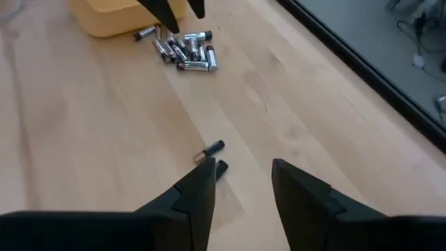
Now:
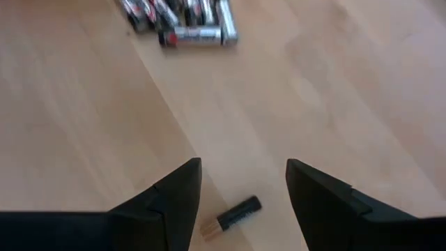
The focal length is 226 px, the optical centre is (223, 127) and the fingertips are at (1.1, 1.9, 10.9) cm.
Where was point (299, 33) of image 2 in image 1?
[251, 68]
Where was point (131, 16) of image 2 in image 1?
[163, 54]
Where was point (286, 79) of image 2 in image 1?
[242, 89]
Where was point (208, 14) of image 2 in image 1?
[202, 56]
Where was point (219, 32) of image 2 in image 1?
[207, 64]
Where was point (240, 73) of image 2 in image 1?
[217, 84]
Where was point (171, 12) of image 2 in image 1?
[183, 54]
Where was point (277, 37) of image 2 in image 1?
[239, 69]
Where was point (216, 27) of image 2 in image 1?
[206, 62]
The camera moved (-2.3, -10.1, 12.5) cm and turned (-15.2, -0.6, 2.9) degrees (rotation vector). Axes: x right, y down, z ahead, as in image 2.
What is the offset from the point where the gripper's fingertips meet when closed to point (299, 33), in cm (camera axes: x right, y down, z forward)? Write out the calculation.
In image 1: (251, 68)
Lens distortion: small
Corrected for the turn = (251, 68) rotated by (15.2, 0.6, -2.9) degrees = (252, -4)
Disparity in x = 252 - 299 = -47 px
Pixels from centre = 252 - 223 = 29 px
Depth = (focal length * move right - pixels from centre * move ahead) / disparity = (226 * (-2.3) - 29 * 12.5) / (-47) = (-519.8 - 362.5) / (-47) = -882.3 / (-47) = 18.8 cm
Right of the camera = (x - centre x) * depth / focal length = (299 - 223) * 18.8 / 226 = 6.3 cm
Down from the camera = (y - centre y) * depth / focal length = (33 - 127) * 18.8 / 226 = -7.8 cm
Offset = (right, down, depth) - fingertips = (6.3, -7.8, 18.8) - (1.1, 1.9, 10.9) = (5.2, -9.7, 7.9) cm
Between the fingers? no
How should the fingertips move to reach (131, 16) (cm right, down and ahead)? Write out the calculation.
In image 1: (163, 54)
Lens distortion: small, but the parallax is too slight for a reliable depth
Depth by eye: about 17.0 cm
Right of the camera = (x - centre x) * depth / focal length = (131 - 223) * 17.0 / 226 = -6.9 cm
Down from the camera = (y - centre y) * depth / focal length = (16 - 127) * 17.0 / 226 = -8.3 cm
Offset = (right, down, depth) - fingertips = (-6.9, -8.3, 17.0) - (1.1, 1.9, 10.9) = (-8.0, -10.2, 6.1) cm
Between the fingers? no
